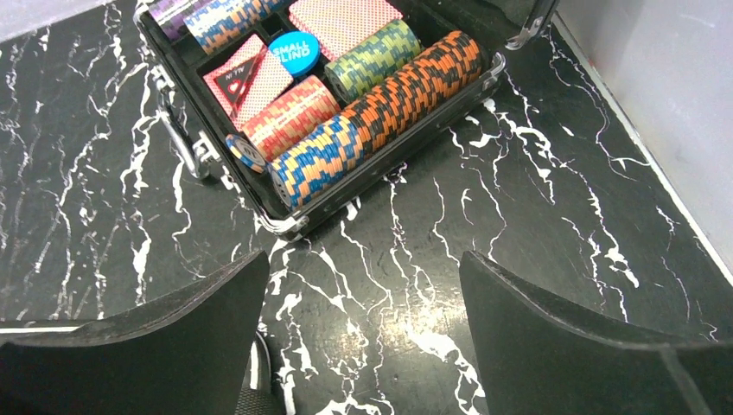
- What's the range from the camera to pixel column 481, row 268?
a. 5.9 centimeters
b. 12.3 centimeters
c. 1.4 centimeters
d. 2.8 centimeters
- b. 12.3 centimeters
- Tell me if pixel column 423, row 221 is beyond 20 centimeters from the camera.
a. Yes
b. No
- a. Yes
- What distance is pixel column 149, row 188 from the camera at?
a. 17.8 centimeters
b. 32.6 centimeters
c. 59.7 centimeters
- b. 32.6 centimeters
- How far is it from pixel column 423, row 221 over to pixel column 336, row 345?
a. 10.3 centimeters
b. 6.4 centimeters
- a. 10.3 centimeters
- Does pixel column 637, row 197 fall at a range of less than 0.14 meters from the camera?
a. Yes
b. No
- b. No
